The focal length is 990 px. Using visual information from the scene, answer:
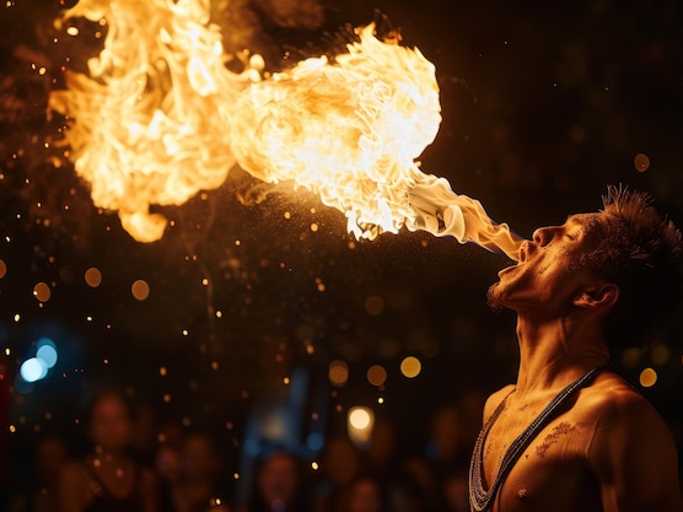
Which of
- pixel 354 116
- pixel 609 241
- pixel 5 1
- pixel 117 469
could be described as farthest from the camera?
pixel 5 1

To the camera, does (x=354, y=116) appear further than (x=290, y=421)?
No

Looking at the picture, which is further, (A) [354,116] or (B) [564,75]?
(B) [564,75]

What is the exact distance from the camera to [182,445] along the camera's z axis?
4982 millimetres

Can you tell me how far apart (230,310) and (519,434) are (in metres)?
3.94

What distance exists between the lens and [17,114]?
5.52 meters

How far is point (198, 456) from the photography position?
470 centimetres

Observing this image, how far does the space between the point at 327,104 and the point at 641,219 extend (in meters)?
1.41

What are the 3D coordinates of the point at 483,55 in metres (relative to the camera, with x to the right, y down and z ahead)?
(0.82, -1.16, 5.73)

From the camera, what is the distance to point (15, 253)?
578cm

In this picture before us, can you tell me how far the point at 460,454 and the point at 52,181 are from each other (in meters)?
2.90

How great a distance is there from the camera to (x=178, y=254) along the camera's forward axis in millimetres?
6378

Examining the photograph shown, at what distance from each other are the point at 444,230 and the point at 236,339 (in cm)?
314

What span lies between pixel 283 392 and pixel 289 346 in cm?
31

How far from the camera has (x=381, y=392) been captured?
583 centimetres

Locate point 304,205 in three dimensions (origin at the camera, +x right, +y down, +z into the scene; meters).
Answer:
(-0.17, -0.23, 4.49)

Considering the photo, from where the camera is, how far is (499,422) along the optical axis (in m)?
2.80

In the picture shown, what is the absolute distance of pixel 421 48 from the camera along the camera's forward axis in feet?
18.4

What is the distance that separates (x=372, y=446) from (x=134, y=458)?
1066 mm

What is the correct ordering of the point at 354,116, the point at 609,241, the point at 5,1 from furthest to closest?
the point at 5,1
the point at 354,116
the point at 609,241

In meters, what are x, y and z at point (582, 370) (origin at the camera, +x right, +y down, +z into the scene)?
(0.65, 0.31, 2.66)

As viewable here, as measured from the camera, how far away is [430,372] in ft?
18.5

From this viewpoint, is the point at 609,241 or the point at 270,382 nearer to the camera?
the point at 609,241
